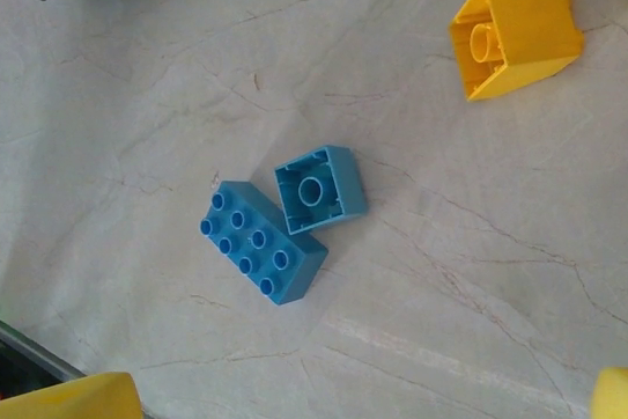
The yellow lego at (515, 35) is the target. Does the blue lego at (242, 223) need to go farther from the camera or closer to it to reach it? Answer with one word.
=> closer
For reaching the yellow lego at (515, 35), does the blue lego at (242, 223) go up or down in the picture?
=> up
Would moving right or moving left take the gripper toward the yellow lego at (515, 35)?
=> right
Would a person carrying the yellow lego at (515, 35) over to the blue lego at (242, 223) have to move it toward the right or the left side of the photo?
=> left
